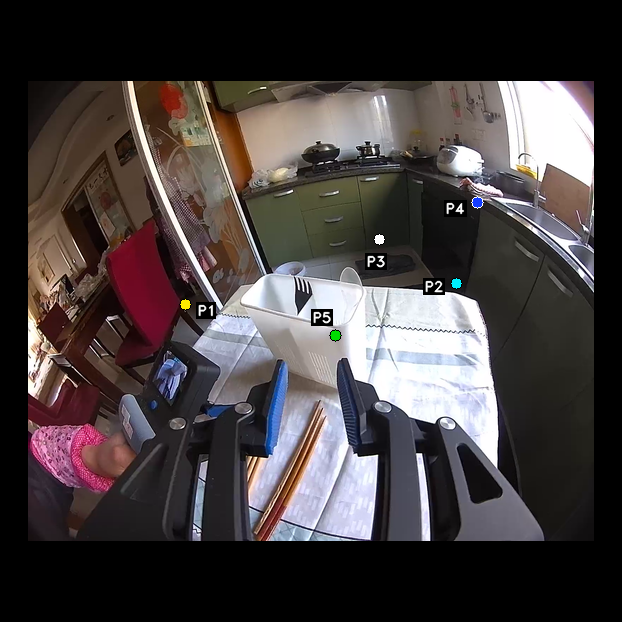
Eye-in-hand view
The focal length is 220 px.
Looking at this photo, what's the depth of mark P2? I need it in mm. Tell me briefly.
Looks like 1059 millimetres.
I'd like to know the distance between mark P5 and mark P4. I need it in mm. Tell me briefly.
Roughly 972 millimetres.
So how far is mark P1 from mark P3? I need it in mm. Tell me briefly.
About 2023 millimetres apart.
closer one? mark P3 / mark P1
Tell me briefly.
mark P3
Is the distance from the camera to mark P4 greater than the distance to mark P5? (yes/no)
Yes.
